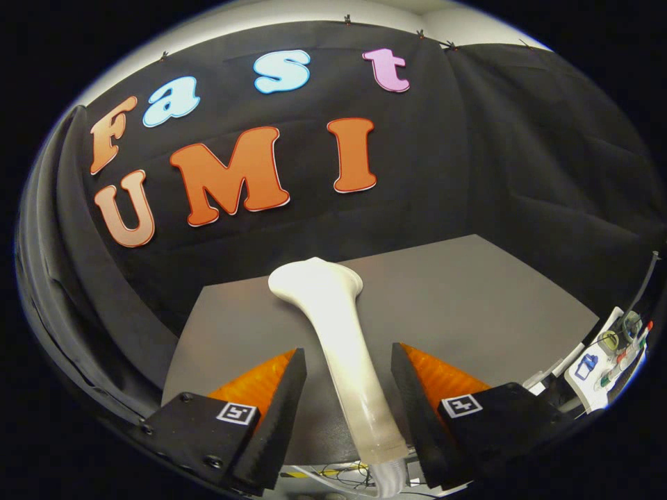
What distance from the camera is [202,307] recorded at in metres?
0.275

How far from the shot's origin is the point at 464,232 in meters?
1.121

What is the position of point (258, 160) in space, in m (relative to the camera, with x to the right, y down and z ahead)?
(-0.257, -0.351, 0.695)

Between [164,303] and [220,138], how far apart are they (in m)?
0.799

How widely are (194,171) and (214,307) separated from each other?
61.3 cm

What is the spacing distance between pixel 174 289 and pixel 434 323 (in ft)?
3.127

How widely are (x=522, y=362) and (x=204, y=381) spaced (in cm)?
31.8

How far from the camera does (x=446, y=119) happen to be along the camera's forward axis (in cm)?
82.6

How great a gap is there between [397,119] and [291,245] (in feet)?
2.479

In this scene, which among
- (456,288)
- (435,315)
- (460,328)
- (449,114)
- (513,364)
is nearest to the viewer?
(513,364)

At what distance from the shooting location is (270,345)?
0.215 m

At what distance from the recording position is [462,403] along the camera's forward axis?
5.7 cm

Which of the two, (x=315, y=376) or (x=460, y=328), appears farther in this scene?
(x=460, y=328)

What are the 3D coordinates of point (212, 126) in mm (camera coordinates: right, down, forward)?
(-414, -486, 581)

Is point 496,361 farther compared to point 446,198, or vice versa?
point 446,198

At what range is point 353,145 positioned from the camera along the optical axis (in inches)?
30.99

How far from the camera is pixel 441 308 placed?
23.9cm

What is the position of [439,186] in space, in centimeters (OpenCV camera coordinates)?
(50.2, -35.6, 97.0)

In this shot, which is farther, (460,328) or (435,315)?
(435,315)

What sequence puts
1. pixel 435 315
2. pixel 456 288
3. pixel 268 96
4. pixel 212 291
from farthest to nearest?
pixel 268 96 → pixel 212 291 → pixel 456 288 → pixel 435 315

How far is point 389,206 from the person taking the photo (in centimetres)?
95.4

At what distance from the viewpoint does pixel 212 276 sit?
2.651 ft

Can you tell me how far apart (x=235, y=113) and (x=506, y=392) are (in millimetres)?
908
